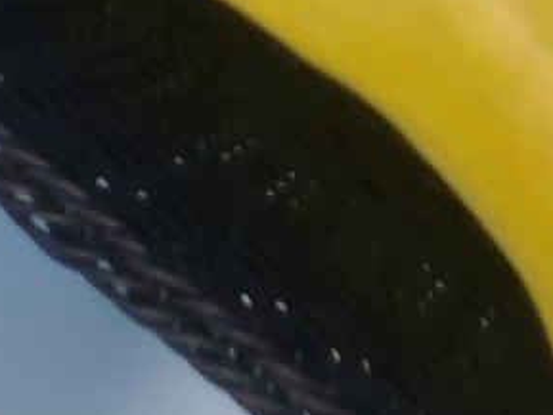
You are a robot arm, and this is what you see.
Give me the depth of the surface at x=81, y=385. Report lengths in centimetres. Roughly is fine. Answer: 32 cm
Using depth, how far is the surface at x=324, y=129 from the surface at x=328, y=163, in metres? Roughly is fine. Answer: 0.01 m
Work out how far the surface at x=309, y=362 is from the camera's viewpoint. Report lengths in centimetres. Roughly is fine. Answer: 22 cm
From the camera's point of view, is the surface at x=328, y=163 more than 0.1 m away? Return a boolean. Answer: true
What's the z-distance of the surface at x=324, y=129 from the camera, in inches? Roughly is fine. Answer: 11 in
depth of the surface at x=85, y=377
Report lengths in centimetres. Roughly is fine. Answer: 32 cm
